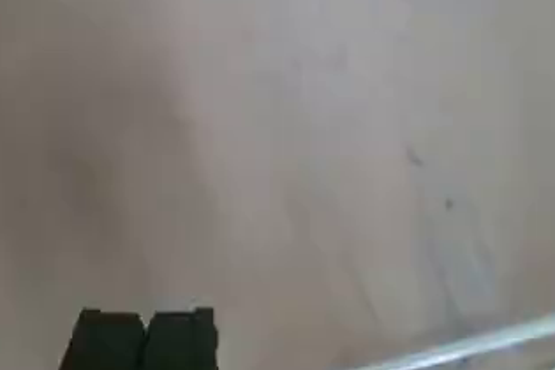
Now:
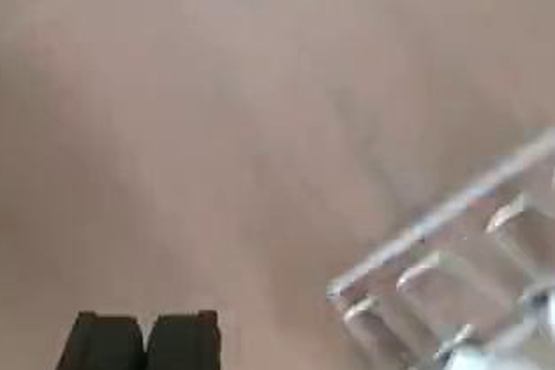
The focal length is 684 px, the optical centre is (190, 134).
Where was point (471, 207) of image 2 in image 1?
[532, 343]
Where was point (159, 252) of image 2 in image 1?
[134, 270]
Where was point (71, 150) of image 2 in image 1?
[69, 111]
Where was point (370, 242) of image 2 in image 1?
[396, 344]
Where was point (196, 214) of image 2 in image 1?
[193, 238]
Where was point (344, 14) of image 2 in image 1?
[453, 52]
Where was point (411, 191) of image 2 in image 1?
[468, 298]
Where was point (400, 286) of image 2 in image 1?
out of view
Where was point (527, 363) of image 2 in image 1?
out of view
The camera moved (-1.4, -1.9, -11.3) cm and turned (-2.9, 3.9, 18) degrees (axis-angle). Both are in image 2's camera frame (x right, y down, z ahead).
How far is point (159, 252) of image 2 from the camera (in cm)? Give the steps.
Same point in image 1: (134, 270)
Lens distortion: small
With the camera's turn undone = (134, 270) rotated by (2.9, -3.9, -18) degrees = (128, 253)
Shift in x = 128 - 159 = -31 px
Pixels from centre = 128 - 190 = -62 px
Depth = (focal length * move right - pixels from centre * move ahead) / shift = (684 * (-1.4) - (-62) * (-11.3)) / (-31) = (-957.6 - 700.6) / (-31) = -1658.2 / (-31) = 53.5 cm
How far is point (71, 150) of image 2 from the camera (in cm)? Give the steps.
Same point in image 1: (69, 111)
Lens distortion: small
With the camera's turn undone = (69, 111) rotated by (2.9, -3.9, -18) degrees = (14, 123)
Shift in x = 14 - 71 = -57 px
Pixels from centre = 14 - 190 = -176 px
Depth = (focal length * move right - pixels from centre * move ahead) / shift = (684 * (-1.4) - (-176) * (-11.3)) / (-57) = (-957.6 - 1988.8) / (-57) = -2946.4 / (-57) = 51.7 cm
